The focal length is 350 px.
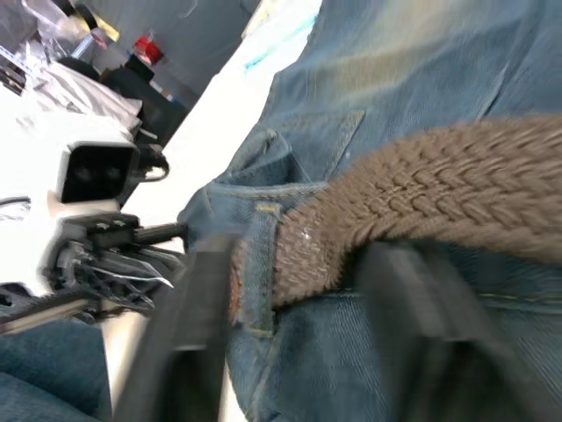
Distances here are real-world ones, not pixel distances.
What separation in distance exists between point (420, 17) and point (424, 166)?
231mm

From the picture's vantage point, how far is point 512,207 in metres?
0.07

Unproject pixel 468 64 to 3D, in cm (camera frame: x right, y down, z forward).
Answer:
(10.3, -7.8, 18.5)

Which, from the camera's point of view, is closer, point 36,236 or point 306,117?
point 36,236

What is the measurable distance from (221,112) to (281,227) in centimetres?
43.8

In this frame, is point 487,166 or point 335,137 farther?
point 335,137

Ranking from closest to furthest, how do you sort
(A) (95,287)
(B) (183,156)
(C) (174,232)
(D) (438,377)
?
(D) (438,377), (A) (95,287), (C) (174,232), (B) (183,156)

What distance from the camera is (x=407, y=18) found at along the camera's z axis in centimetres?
26.2

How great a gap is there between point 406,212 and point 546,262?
2.7 cm

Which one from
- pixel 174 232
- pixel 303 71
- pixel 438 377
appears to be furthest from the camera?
pixel 303 71

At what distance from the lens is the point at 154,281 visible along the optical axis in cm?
15.3

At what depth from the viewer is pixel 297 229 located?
0.11 meters

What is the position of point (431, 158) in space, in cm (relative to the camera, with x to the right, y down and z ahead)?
(3.3, -1.1, 7.4)

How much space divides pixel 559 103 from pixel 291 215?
119 millimetres

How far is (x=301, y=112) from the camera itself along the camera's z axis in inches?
11.67

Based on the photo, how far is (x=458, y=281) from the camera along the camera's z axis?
65 millimetres

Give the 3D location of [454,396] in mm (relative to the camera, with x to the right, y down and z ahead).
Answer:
(31, 34, 61)

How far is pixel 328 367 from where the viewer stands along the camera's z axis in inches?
4.14

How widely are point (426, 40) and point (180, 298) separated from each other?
23.7 cm

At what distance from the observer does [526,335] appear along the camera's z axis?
3.29 inches

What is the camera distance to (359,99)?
244 mm

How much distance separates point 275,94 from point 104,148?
0.21 metres
